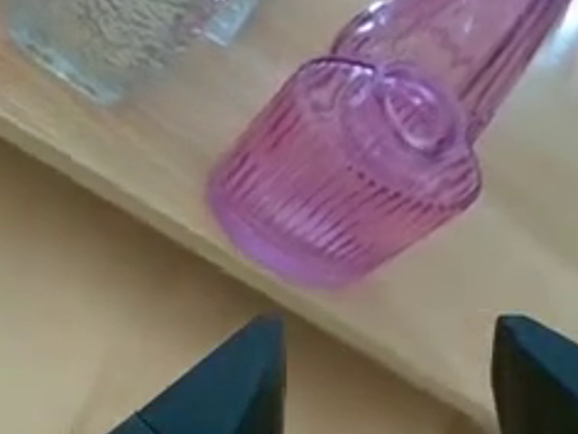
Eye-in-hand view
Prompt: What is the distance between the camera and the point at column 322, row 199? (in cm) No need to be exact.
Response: Around 24cm.

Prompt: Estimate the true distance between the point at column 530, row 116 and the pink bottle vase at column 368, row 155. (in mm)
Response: Around 192mm.

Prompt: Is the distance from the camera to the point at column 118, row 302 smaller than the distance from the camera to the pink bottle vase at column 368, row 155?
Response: No.

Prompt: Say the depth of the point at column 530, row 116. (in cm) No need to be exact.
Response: Around 39cm.

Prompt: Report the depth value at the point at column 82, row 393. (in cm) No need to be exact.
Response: Around 27cm.

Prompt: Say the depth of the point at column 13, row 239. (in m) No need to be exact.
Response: Around 0.29m.

